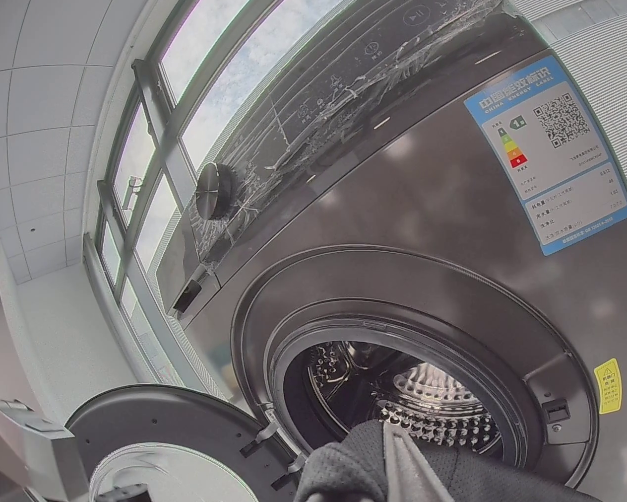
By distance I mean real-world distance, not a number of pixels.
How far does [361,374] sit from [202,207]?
53.7 centimetres

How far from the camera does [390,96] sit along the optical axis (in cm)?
15.4

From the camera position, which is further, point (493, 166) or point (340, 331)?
point (340, 331)

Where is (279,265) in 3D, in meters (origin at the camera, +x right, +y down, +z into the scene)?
(-0.033, 0.014, 0.255)

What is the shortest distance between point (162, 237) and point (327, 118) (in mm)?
2245

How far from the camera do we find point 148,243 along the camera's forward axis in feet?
7.459

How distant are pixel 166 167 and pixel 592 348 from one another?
1.959m

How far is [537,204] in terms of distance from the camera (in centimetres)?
11.7

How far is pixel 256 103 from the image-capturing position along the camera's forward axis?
0.763ft

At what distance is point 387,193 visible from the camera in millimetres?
175

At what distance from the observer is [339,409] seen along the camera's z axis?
481mm

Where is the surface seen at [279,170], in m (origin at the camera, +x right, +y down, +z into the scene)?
(-0.030, -0.067, 0.215)

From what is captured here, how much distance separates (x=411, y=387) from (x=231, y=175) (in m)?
0.567

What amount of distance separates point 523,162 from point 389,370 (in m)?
0.573

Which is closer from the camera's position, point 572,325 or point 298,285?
point 572,325

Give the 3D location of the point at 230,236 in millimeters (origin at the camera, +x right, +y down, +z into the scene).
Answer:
(-89, -17, 277)

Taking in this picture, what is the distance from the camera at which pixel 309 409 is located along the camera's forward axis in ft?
1.202

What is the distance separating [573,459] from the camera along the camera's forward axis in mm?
108

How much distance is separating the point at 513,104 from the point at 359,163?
0.109m

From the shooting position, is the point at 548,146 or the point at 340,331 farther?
the point at 340,331

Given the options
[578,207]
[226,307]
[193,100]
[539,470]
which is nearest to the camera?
[578,207]

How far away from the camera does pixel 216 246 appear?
0.965ft

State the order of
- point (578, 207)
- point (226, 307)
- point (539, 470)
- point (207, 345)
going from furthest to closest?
point (207, 345) → point (226, 307) → point (539, 470) → point (578, 207)
